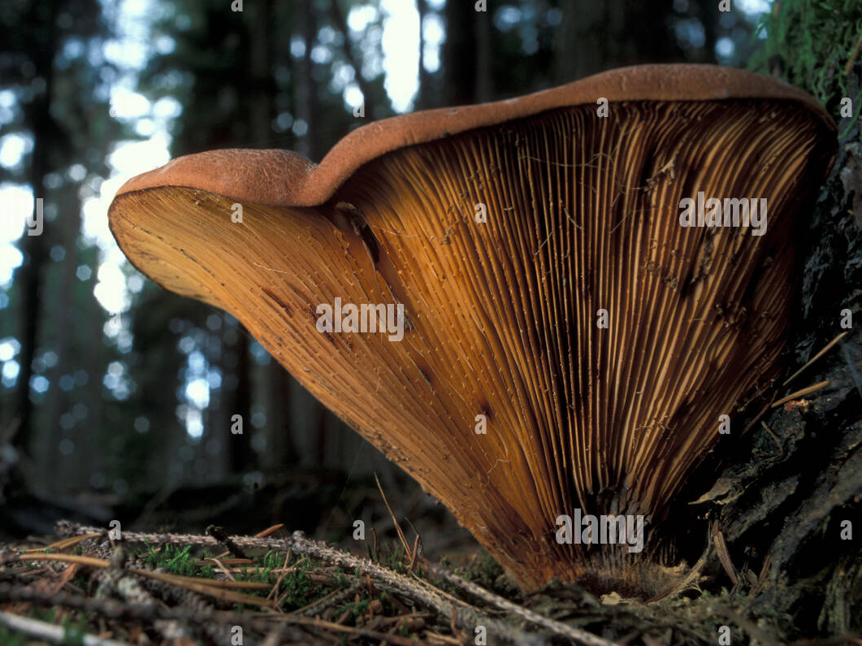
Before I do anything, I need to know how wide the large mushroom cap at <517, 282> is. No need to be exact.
Approximately 14 cm.
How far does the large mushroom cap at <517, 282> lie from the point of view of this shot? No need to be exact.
16 cm, roughly.
